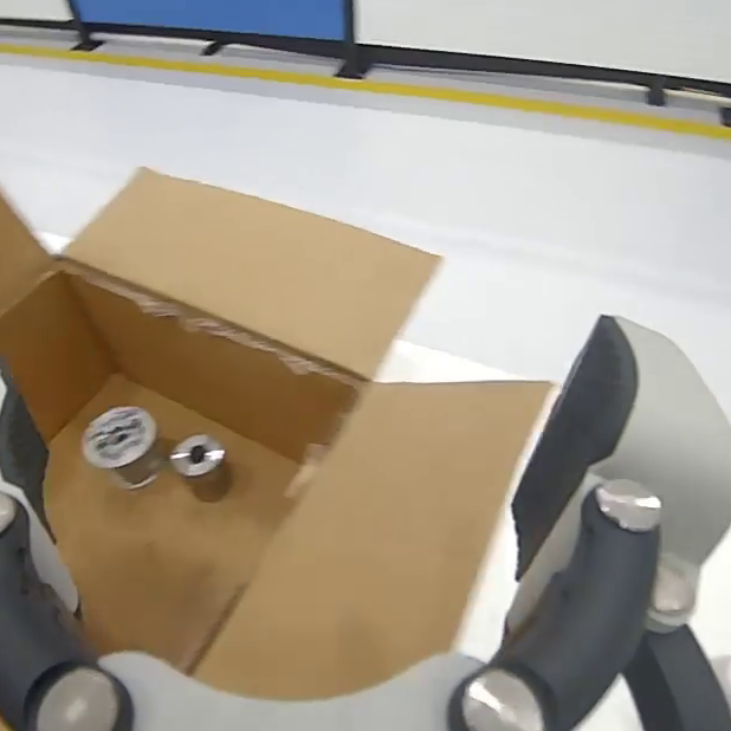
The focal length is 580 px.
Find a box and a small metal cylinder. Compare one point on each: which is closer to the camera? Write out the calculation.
Box: pixel (247, 318), depth ≈ 41.8 cm
Small metal cylinder: pixel (122, 440), depth ≈ 47.6 cm
Comparison: 41.8 < 47.6
Answer: box
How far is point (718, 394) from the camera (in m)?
1.257
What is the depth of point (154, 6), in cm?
264.7
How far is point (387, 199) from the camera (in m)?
1.834
